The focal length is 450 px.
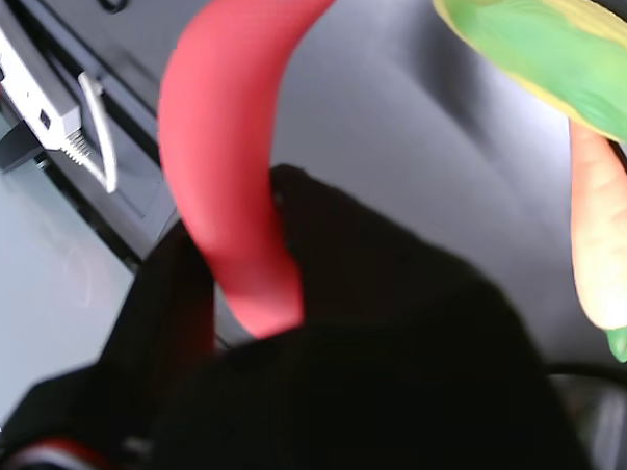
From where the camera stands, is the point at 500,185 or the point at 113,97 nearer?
the point at 500,185

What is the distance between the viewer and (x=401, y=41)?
19.7 cm

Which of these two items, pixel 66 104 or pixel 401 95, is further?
pixel 66 104

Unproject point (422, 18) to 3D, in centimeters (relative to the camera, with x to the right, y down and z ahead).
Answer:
(5.2, -10.1, 18.4)

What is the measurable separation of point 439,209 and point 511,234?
4.5 cm

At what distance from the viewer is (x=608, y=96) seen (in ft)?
0.407

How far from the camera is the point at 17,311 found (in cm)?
40.2

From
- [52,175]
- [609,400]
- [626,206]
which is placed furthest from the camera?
[52,175]

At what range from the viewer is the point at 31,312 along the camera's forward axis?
0.413m

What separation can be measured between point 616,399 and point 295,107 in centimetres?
28.4

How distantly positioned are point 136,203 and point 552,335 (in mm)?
381

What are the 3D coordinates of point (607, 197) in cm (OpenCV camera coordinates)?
(13.2, -1.7, 16.2)

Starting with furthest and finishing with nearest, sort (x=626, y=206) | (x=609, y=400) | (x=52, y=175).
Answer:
(x=52, y=175) > (x=609, y=400) > (x=626, y=206)

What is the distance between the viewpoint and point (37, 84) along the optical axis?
0.334 metres

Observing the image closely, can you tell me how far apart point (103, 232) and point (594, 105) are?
1.659 feet

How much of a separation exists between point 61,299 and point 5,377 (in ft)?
0.395

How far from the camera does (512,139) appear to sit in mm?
198

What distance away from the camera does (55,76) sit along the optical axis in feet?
1.148

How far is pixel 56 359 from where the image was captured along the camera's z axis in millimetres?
412

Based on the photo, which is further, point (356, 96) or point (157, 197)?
point (157, 197)

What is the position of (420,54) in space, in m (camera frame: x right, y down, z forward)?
(0.052, -0.087, 0.197)

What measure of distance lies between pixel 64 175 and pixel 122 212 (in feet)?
0.381

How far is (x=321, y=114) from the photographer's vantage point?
0.250 metres
